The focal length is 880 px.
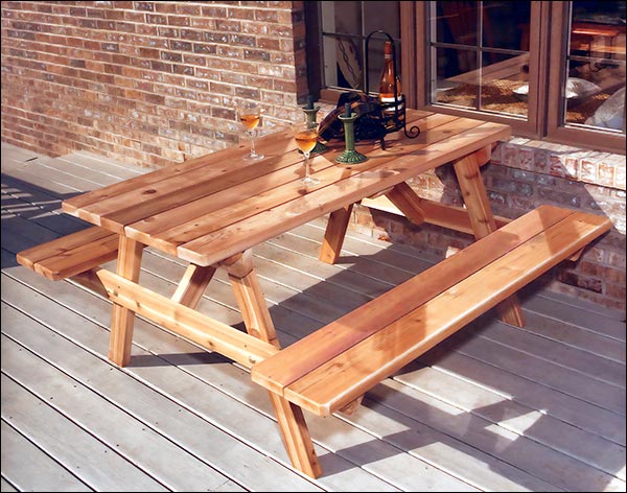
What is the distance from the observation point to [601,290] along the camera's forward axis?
12.2 ft

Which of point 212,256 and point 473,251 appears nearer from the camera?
point 212,256

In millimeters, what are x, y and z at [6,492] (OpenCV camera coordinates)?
(-975, 783, 2811)

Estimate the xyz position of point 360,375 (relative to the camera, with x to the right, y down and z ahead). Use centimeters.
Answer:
(13, 36, 245)

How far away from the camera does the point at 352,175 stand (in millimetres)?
3160

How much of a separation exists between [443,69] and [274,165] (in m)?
1.16

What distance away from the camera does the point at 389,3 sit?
6.70m

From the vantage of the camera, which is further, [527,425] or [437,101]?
[437,101]

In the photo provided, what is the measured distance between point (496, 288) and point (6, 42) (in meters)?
5.04

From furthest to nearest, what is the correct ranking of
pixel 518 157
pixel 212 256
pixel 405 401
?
pixel 518 157 > pixel 405 401 > pixel 212 256

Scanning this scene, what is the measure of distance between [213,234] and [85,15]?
3544 millimetres

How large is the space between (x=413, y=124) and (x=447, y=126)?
0.15 metres

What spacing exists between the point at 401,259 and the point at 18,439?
1.96 m

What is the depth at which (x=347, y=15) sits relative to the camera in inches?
186

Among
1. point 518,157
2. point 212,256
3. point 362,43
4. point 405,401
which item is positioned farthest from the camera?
point 362,43

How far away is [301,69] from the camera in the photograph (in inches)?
179

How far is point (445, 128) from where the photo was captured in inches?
143

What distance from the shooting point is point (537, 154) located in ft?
12.1

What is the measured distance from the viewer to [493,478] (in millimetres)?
2701

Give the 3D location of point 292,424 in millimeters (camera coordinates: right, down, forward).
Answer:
(-66, 552, 2738)

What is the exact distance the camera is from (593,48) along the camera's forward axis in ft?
11.7

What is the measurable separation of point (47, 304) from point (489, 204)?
207cm

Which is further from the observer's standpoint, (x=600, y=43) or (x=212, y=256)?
(x=600, y=43)
